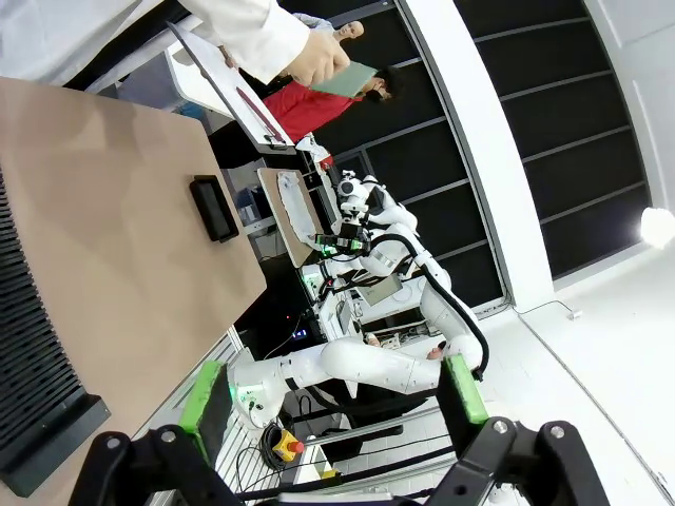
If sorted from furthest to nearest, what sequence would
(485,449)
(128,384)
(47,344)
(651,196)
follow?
(651,196) > (128,384) > (47,344) > (485,449)

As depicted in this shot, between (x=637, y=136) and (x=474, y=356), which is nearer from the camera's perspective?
(x=474, y=356)

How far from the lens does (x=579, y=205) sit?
183.58 inches

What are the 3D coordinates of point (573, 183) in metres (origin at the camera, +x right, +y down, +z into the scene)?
(3.308, -1.048, 4.596)

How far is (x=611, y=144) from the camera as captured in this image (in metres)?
4.350

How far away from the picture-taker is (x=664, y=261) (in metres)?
3.962

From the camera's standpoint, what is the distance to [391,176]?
4951 millimetres

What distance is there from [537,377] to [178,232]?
3.909 metres

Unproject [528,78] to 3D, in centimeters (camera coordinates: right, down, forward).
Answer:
(255.6, -240.6, 427.1)

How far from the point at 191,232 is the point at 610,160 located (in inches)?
225.62

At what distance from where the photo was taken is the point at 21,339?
0.325 metres

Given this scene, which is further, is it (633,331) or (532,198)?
(532,198)

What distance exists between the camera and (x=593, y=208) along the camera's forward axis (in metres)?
4.649

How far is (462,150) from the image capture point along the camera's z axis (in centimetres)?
465.5

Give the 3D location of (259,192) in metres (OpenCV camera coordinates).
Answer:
(-0.506, -0.432, 2.438)

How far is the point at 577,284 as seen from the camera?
4.777 meters

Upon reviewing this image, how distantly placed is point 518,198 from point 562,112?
4.763 feet

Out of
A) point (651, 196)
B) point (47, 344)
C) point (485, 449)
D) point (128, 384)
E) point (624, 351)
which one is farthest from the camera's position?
point (651, 196)

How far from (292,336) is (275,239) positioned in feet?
3.008

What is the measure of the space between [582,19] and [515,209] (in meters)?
3.105

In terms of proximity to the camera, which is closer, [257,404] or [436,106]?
[257,404]

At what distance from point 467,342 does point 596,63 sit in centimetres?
542.0

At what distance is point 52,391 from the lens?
1.118 feet
